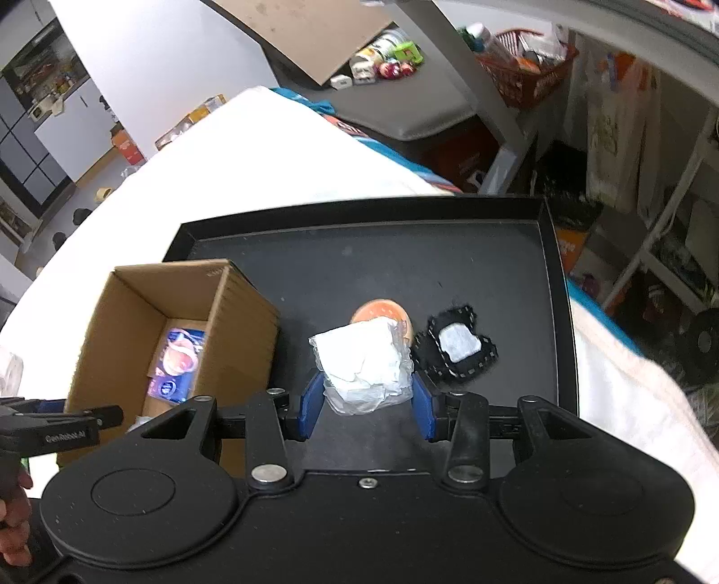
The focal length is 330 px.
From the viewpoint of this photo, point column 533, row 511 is 4.3cm away.
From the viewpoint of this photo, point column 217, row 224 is 35.6cm away.
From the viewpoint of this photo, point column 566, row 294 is 21.8cm away.
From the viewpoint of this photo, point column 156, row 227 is 44.1cm away.
